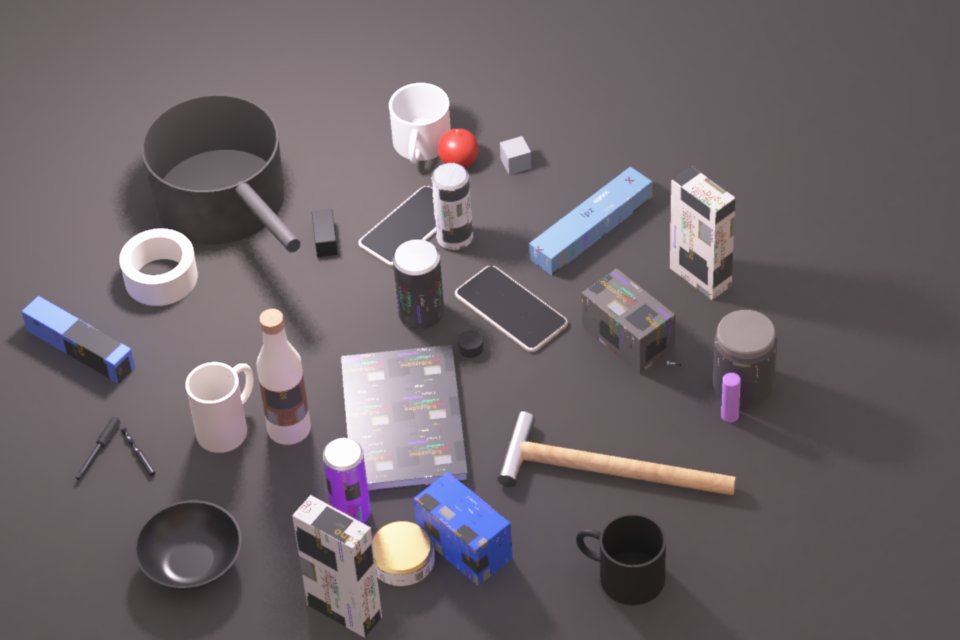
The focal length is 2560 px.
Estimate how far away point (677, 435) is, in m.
3.483
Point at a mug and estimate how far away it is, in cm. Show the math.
Pixel: (419, 121)
Edge pixels: (417, 84), (424, 159)
Span in the image = sqrt((424 - 417)^2 + (159 - 84)^2) = 75 px
True span ≈ 11.6 cm
Depth = focal length * true span / span in the image = 2560 * 11.6 / 75 = 395.9 cm
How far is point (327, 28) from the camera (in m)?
4.046
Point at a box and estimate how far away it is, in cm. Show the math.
Pixel: (78, 339)
Edge pixels: (24, 309), (132, 370)
Span in the image = sqrt((132 - 24)^2 + (370 - 309)^2) = 124 px
True span ≈ 18.4 cm
Depth = focal length * true span / span in the image = 2560 * 18.4 / 124 = 379.9 cm
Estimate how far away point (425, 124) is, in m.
3.790
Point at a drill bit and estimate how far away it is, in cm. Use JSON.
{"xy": [139, 453], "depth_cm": 349.2}
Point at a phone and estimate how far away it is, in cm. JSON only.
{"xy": [402, 226], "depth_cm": 374.8}
